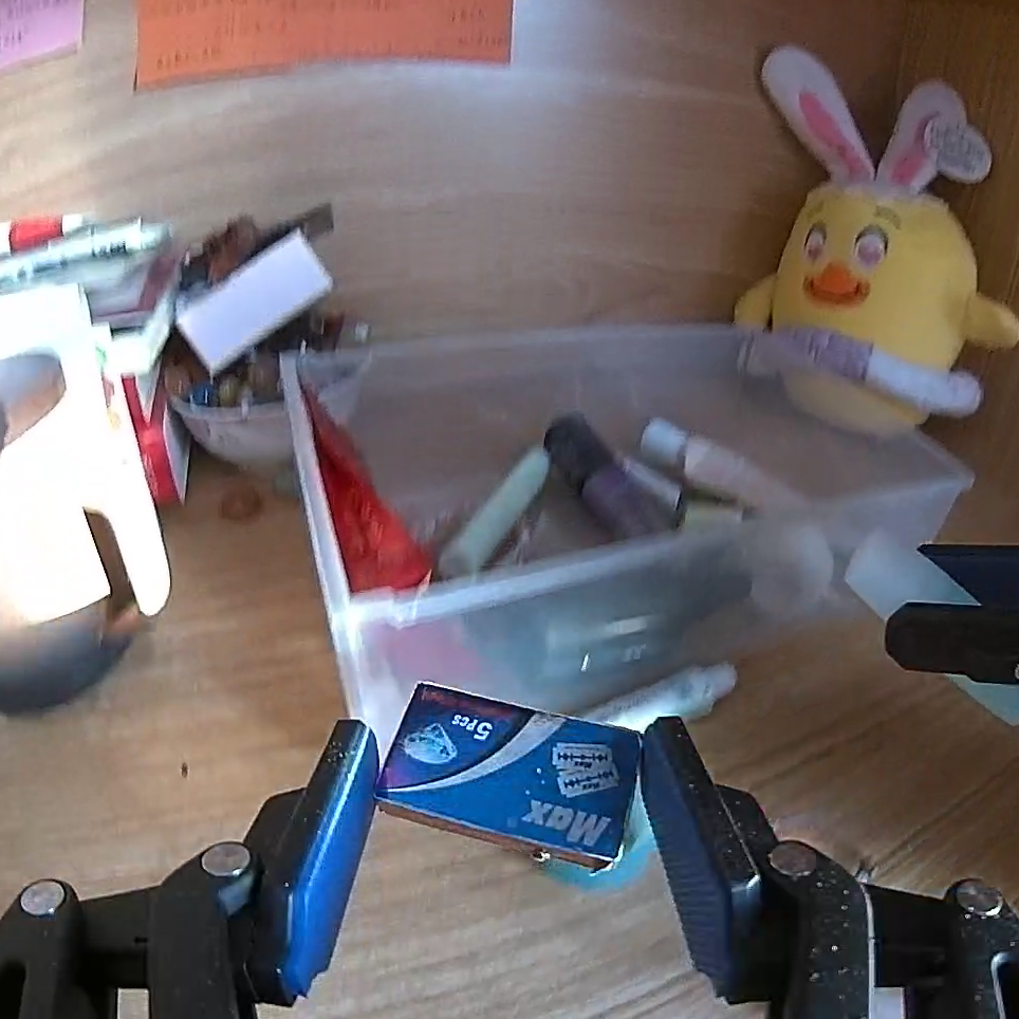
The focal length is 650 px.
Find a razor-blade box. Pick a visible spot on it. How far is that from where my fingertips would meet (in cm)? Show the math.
Where the fingertips would meet: pixel (510, 742), depth ≈ 13.1 cm
Razor-blade box: pixel (513, 782), depth ≈ 11.7 cm
Forward = object depth - fingertip depth = 11.7 - 13.1 = -1.4 cm
Right of the fingertips ≈ 0.0 cm
Down from the fingertips ≈ 0.4 cm
Straight-line distance = √(forward² + right² + down²) = √((-1.4)² + 0.0² + 0.4²) = 1.5 cm
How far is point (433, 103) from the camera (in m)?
0.296
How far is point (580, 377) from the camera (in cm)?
31.2
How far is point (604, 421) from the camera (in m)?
0.335
